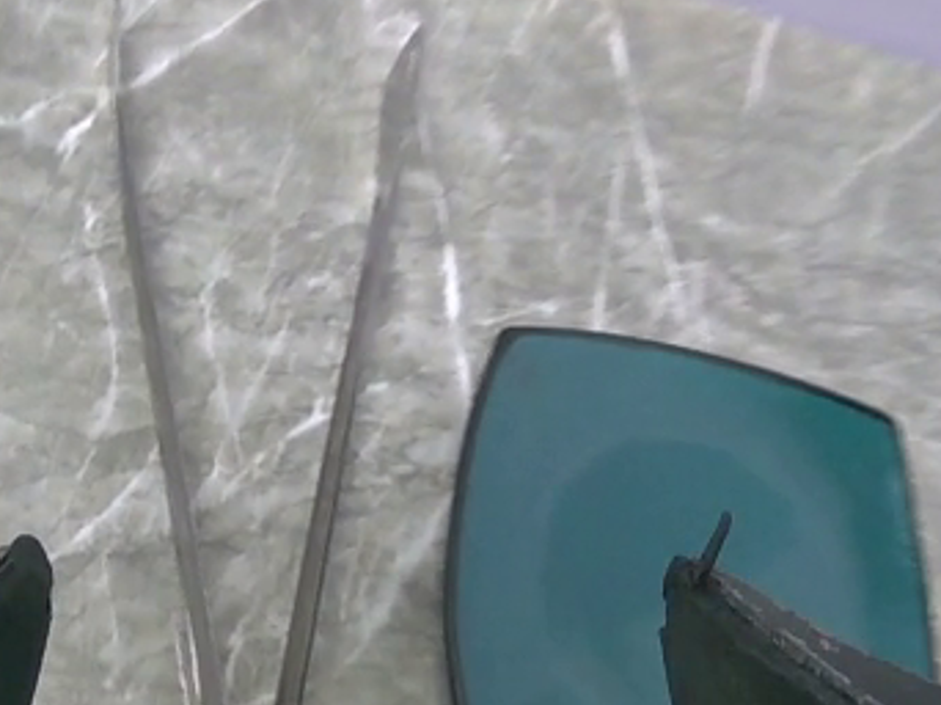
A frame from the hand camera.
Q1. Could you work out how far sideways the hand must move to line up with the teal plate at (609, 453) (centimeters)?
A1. Right 8 cm.

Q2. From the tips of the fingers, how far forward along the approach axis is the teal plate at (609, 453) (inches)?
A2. Roughly 6 in.

